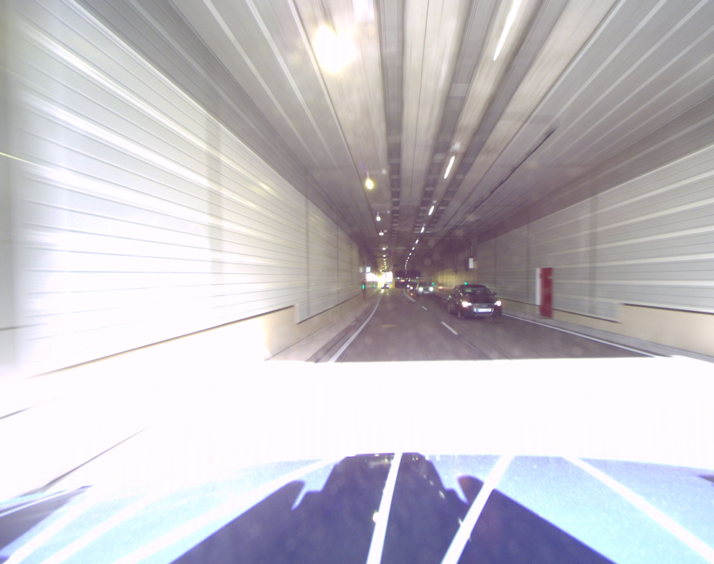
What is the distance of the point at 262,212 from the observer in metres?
6.88

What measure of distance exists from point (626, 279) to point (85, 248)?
32.8 ft

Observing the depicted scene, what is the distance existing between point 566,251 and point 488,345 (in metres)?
5.09

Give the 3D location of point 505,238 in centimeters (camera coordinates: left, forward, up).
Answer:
(-815, 1704, 238)

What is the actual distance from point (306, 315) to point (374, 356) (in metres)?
3.00

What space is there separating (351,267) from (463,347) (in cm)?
1198

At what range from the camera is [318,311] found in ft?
37.0

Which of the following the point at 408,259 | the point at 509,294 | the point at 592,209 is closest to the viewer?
the point at 592,209

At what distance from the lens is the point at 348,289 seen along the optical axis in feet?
59.4

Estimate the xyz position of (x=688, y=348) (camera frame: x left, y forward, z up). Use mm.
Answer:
(-6510, 5606, -1291)

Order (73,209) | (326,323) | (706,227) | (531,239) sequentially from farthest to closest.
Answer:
(531,239) > (326,323) > (706,227) > (73,209)

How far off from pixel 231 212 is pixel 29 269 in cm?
312

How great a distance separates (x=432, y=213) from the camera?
50.5 feet

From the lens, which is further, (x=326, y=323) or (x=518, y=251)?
(x=518, y=251)

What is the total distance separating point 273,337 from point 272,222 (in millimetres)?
2500

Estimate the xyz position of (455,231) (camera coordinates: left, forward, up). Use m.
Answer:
(-6.38, 20.34, 3.24)

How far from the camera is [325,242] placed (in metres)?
12.4

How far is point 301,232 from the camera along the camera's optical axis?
9.54 m

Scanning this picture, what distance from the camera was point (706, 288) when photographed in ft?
17.2

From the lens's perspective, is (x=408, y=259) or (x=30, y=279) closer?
(x=30, y=279)

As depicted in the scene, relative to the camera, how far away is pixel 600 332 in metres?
8.49

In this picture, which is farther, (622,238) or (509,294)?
(509,294)

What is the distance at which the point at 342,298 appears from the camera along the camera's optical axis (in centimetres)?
1603
